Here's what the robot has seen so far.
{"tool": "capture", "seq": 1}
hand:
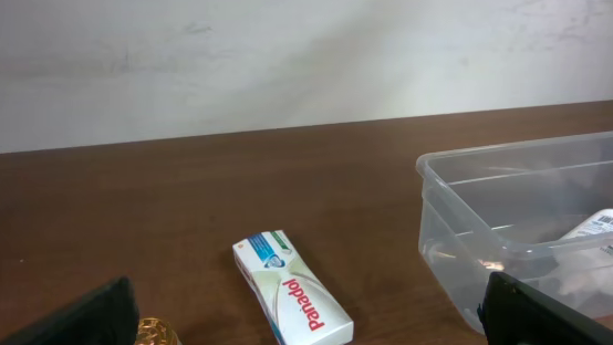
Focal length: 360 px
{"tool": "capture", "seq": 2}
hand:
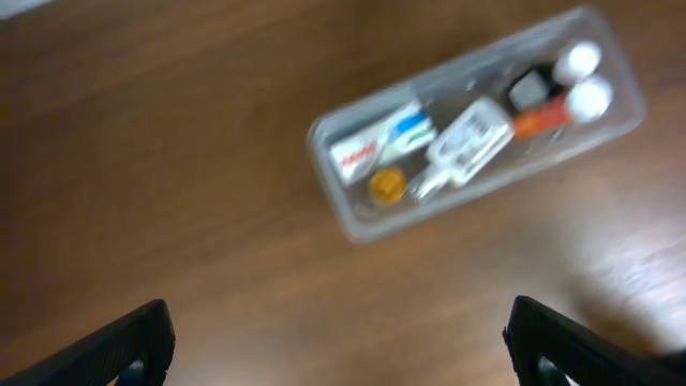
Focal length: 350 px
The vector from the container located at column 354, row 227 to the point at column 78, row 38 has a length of 46 centimeters.
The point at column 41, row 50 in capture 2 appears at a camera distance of 48 centimeters.
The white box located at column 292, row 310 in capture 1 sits 27 centimeters from the camera.
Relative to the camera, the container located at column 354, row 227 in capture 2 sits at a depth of 45 centimeters.
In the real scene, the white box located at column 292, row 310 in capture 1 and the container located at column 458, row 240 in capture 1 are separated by 14 centimeters, point to point.
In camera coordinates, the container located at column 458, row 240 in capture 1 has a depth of 28 centimeters.
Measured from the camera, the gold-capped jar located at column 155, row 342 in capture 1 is 22 centimeters away.
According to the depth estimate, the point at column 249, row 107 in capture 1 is 61 centimeters from the camera.
